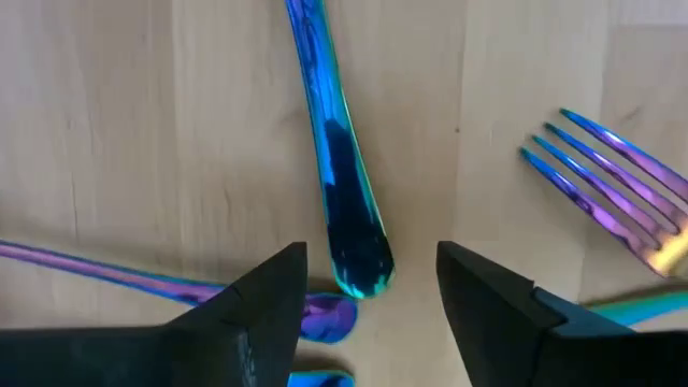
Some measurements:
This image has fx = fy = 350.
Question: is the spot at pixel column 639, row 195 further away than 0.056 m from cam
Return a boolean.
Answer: true

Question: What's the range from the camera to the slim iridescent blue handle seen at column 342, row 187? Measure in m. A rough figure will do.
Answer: 0.11 m

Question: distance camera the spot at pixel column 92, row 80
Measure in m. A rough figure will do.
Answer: 0.11 m

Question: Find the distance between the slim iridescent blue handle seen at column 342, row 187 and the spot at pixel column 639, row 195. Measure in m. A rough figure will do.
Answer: 0.09 m

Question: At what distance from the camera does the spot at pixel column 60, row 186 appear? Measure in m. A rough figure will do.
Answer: 0.12 m

